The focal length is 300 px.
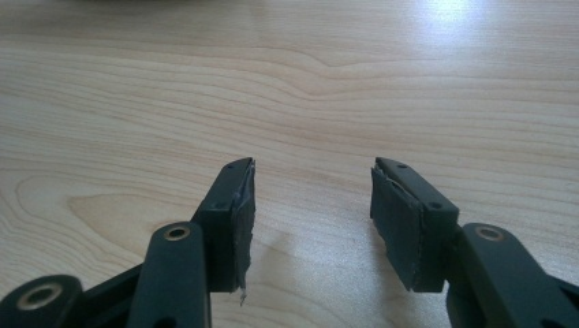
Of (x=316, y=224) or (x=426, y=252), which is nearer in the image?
(x=426, y=252)

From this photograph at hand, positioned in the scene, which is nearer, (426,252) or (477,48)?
(426,252)

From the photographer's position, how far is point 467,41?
0.165m

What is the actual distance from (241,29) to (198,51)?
35 millimetres

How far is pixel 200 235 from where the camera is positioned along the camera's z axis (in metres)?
0.066

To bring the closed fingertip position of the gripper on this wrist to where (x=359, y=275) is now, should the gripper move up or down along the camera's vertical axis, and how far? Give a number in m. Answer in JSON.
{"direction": "down", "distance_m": 0.034}

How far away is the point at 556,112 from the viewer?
0.425ft

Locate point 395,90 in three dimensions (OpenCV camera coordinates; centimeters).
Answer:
(5.5, -3.8, 15.4)

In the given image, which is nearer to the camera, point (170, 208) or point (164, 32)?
point (170, 208)

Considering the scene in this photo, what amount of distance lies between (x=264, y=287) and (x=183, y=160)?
0.259 feet

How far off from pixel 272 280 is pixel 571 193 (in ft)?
0.379

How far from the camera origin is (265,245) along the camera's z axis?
0.120m

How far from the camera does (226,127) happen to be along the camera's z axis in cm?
16.2

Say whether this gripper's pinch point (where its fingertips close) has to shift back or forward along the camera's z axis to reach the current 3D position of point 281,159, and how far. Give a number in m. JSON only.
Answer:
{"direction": "forward", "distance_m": 0.030}

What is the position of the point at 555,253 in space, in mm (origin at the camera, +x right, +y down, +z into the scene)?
(89, 30, 99)

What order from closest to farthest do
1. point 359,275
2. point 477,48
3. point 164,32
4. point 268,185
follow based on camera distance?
1. point 359,275
2. point 268,185
3. point 477,48
4. point 164,32

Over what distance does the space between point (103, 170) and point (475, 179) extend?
0.181m

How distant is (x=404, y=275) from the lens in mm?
77

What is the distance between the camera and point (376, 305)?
0.100m

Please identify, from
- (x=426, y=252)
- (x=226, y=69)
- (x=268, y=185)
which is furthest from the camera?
(x=226, y=69)

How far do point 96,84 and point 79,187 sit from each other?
0.093m

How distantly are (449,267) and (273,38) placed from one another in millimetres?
179

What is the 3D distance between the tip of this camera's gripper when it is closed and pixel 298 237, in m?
0.024

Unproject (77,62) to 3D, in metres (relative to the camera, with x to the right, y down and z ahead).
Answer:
(-0.169, -0.081, 0.235)

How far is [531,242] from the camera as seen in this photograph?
0.336 feet

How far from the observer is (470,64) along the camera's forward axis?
155 mm

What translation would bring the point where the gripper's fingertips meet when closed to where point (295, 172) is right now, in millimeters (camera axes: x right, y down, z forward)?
(-6, -2, 25)
